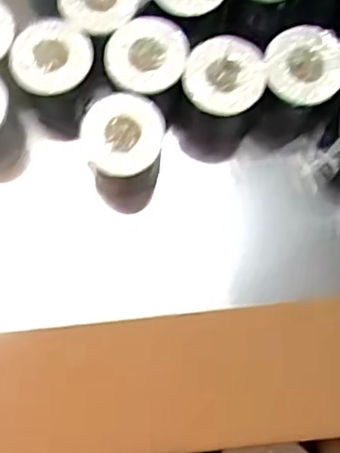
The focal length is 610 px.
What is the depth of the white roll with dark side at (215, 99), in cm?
77.9
